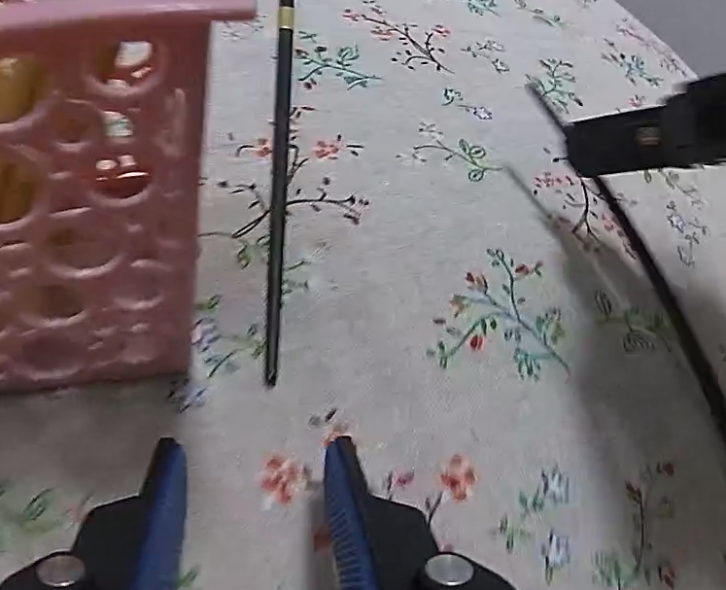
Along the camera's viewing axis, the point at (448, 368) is 6.5 in out.
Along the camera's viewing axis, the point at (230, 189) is 7.2 in out.
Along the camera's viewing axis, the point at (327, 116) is 8.5 in out.
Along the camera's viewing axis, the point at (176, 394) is 5.5 in out.
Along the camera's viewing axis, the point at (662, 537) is 5.9 in out.
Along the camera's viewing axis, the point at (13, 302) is 4.0 in out.
